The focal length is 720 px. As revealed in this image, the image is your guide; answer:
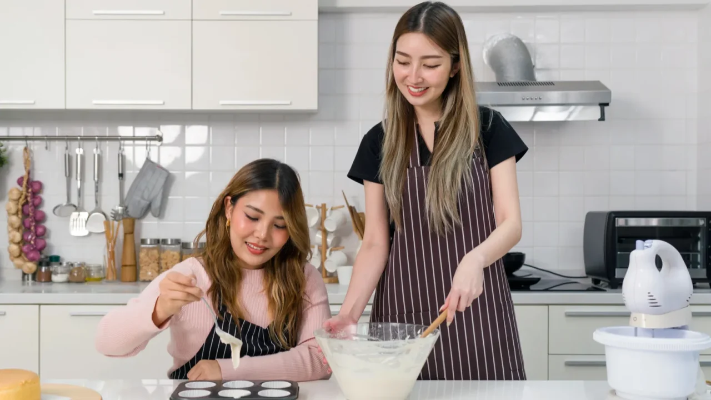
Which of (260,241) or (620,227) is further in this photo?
(620,227)

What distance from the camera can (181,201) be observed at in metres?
3.29

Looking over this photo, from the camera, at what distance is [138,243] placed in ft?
10.8

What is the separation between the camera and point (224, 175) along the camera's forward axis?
3299mm

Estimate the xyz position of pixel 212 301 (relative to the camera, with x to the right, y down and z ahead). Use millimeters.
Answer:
(-332, 236, 1659)

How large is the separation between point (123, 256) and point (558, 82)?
6.63 ft

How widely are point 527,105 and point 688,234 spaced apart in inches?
32.0

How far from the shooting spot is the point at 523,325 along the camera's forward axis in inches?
106

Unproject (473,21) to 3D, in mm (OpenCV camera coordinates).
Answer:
(541, -819, 3281)

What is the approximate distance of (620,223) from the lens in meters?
2.79

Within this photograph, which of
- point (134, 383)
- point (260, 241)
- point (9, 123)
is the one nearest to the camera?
point (134, 383)

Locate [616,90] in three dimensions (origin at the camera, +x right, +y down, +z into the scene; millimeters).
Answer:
(1199, -504, 3291)

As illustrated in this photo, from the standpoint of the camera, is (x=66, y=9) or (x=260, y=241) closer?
(x=260, y=241)

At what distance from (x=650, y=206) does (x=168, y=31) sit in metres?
2.27

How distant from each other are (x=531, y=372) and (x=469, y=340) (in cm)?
110

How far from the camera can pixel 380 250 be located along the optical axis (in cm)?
183

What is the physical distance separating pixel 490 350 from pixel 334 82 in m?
1.86

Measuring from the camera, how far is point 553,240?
329cm

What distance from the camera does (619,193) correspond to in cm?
330

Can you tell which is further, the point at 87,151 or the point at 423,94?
the point at 87,151

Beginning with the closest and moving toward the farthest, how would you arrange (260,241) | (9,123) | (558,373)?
(260,241) → (558,373) → (9,123)

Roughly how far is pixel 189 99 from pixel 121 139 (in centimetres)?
51

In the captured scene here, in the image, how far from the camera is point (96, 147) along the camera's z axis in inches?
129
